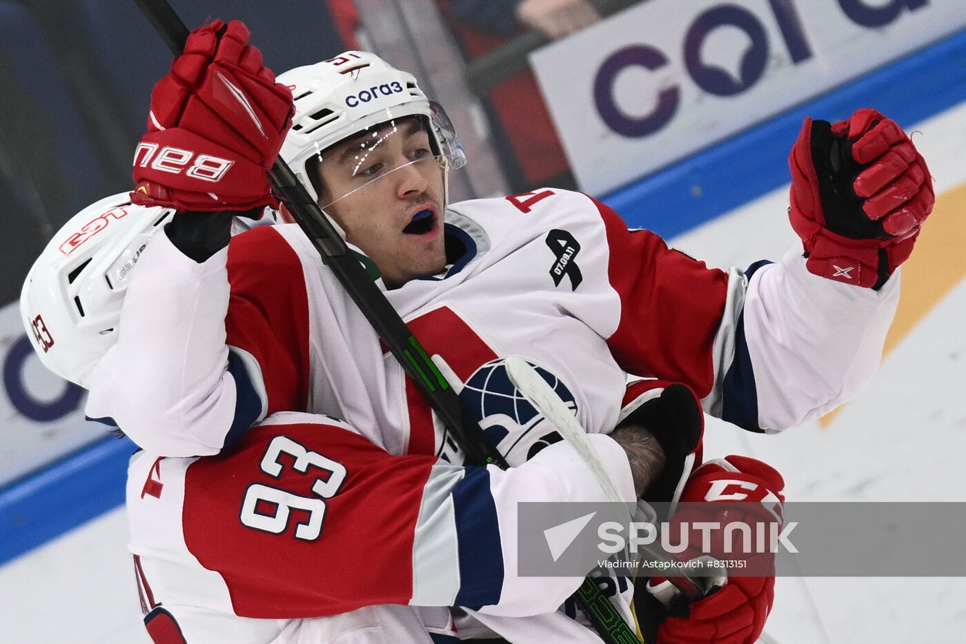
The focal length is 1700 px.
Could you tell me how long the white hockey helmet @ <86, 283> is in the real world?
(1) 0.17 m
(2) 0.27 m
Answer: 2
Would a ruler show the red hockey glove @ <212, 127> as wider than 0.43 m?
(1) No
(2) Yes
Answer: 1
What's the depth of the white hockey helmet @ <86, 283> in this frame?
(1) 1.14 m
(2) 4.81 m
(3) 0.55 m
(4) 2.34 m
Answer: 4
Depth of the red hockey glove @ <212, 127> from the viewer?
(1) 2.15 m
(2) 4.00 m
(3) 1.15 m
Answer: 1
